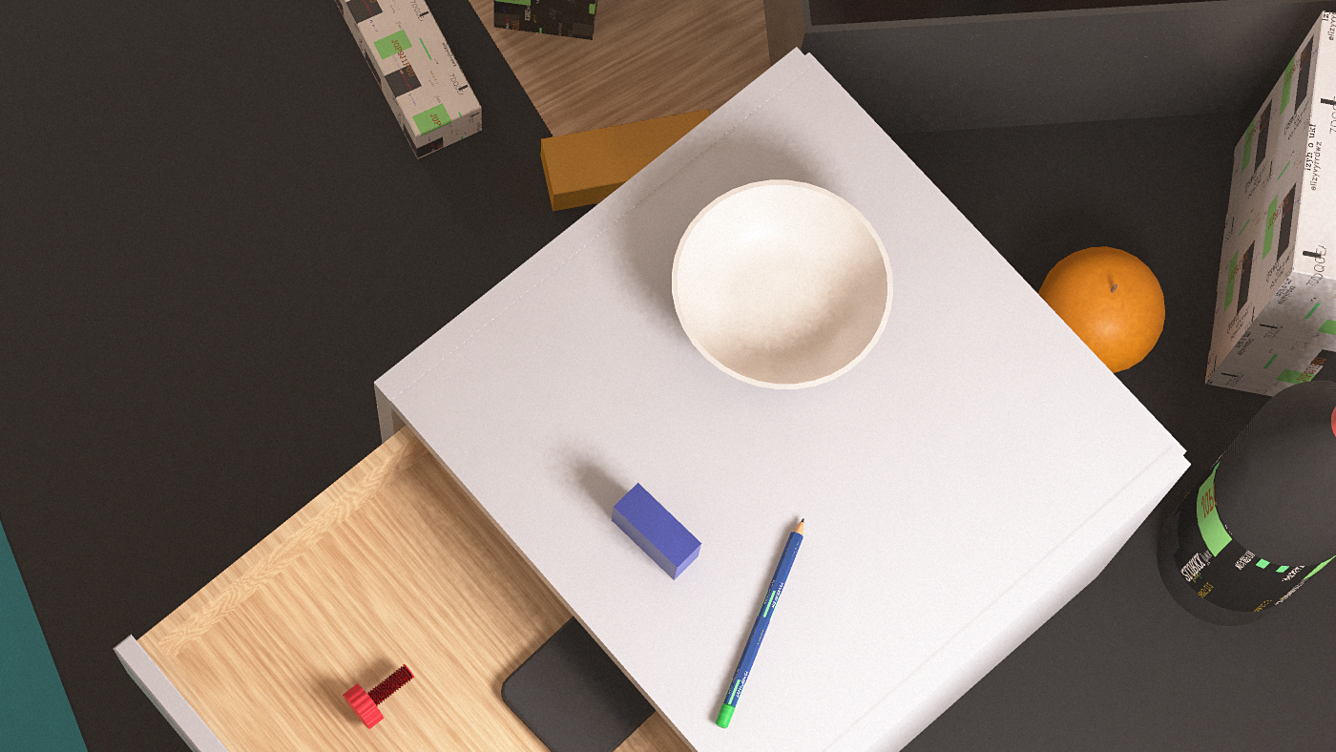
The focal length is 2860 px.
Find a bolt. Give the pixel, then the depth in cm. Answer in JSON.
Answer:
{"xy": [375, 696], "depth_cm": 155.6}

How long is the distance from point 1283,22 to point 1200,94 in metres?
0.11

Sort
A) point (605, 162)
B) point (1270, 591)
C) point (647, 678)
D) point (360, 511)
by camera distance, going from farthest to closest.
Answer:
point (605, 162) → point (1270, 591) → point (360, 511) → point (647, 678)

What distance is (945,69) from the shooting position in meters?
1.79

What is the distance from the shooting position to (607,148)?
6.021ft

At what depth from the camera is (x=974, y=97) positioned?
6.027ft

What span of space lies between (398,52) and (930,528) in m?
0.52

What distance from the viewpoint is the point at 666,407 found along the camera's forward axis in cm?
154.9

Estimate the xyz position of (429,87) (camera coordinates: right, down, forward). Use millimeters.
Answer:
(-152, -185, 1833)

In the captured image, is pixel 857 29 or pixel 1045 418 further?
pixel 857 29

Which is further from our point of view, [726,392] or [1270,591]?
[1270,591]

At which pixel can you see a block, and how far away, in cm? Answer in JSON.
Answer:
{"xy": [607, 156], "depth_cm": 183.4}

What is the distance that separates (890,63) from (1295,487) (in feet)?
1.27

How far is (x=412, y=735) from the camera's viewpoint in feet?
5.14

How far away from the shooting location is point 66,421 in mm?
1793

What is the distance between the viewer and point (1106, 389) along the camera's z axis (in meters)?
1.57

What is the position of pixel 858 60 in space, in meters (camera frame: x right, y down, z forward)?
(0.117, -0.194, 1.763)

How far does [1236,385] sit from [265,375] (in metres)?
0.62

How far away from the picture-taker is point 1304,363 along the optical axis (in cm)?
177.4
